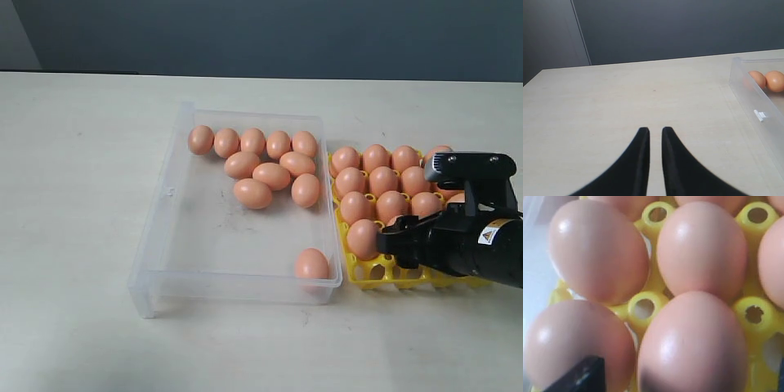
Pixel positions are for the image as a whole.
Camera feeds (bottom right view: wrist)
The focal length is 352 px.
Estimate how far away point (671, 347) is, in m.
0.12
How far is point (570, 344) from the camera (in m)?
0.13
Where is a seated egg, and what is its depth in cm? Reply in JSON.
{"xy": [693, 364], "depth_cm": 11.3}
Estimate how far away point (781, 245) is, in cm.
13.0
